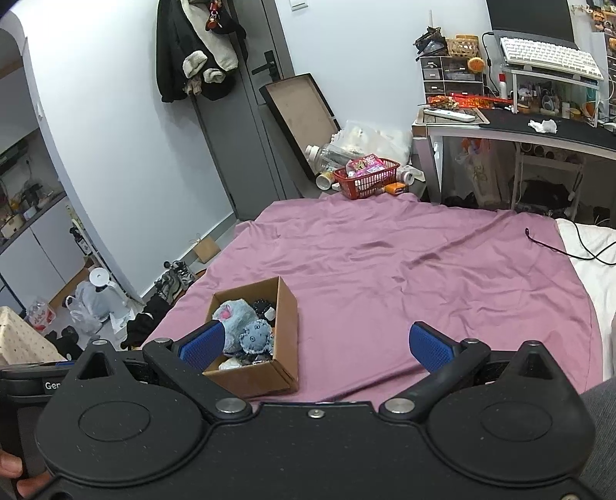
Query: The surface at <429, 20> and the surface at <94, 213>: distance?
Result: ~174.5 cm.
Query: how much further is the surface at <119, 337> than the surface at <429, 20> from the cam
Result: ~54.0 cm.
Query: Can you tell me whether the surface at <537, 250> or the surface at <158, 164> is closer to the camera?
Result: The surface at <537, 250>.
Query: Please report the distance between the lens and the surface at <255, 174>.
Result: ~171.7 cm.
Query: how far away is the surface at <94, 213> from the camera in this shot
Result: ~115.9 cm.
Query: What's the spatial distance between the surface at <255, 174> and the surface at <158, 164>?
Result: ~60.9 cm.
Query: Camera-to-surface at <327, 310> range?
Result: ~55.7 cm.
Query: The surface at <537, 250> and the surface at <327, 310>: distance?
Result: ~49.6 cm.
